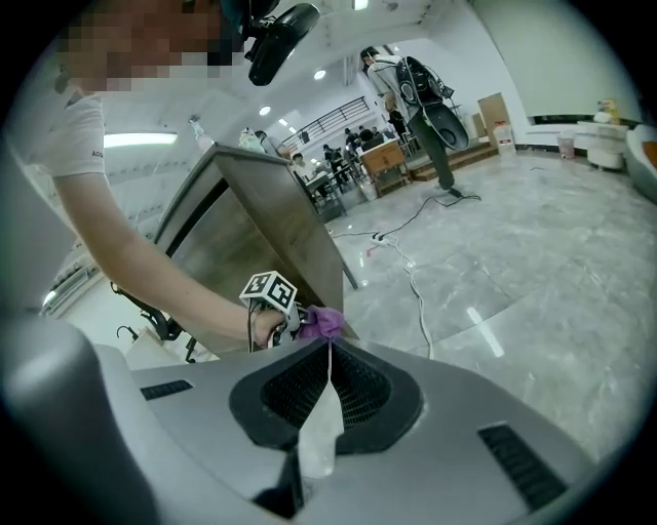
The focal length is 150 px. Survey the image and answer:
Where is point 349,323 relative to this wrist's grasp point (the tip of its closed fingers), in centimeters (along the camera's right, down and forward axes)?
(10.1, 23.6, 59.1)

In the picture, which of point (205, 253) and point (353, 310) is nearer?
point (205, 253)

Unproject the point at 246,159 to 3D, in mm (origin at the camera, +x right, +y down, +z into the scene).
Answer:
(-205, -256, 319)

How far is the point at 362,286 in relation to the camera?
2.860 ft

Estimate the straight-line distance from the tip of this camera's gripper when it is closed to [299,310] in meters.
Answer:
0.25

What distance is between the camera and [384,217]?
1.56 metres

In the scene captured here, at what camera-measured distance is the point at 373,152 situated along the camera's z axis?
6.739 feet

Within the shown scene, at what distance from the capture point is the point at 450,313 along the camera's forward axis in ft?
1.57

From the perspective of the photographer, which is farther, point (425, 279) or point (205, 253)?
point (425, 279)

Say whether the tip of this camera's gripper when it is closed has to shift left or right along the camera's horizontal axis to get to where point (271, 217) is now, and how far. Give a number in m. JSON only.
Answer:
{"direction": "left", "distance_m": 0.125}

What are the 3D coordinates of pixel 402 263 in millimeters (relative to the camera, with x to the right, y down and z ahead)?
(424, 6, 849)

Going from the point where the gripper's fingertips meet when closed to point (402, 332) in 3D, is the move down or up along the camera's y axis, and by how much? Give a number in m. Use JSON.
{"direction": "down", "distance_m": 0.216}

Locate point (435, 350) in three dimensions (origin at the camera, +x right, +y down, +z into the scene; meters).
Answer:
(0.348, 0.289, 0.410)

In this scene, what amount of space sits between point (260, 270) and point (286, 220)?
150 mm

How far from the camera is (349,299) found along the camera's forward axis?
83.3cm

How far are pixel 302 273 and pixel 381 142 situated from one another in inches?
115.86

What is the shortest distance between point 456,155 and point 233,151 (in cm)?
318.4

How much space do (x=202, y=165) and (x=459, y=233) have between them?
1175 millimetres

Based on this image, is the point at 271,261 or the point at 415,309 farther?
the point at 415,309

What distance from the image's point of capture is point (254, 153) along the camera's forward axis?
13.62 inches

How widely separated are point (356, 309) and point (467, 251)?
646mm

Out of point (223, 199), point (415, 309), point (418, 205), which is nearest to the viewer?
point (223, 199)

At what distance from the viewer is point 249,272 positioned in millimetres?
364

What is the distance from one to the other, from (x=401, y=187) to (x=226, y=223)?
8.928 feet

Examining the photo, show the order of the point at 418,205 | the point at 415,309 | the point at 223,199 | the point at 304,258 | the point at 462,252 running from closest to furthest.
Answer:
the point at 223,199
the point at 304,258
the point at 415,309
the point at 462,252
the point at 418,205

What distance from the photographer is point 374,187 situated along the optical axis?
2394 mm

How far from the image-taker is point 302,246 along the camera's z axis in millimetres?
431
